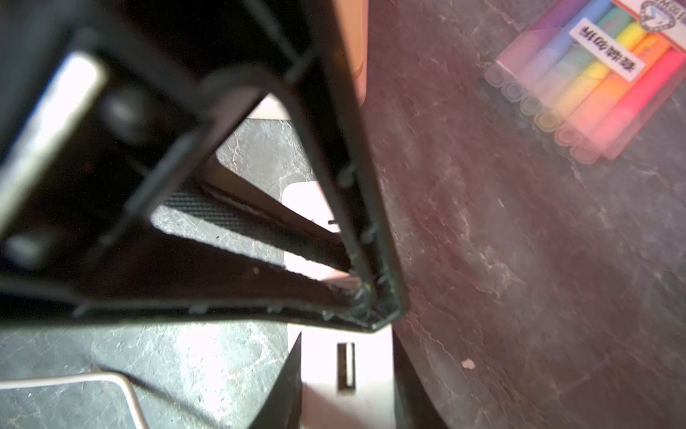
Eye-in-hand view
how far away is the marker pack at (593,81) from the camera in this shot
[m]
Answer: 0.165 metres.
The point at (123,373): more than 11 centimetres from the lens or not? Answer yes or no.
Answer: Yes.
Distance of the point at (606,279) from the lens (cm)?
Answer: 15.4 centimetres.
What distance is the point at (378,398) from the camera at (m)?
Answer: 0.064 metres.
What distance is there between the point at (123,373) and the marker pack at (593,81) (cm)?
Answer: 35.5 centimetres.
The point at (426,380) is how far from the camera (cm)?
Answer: 14.4 centimetres.
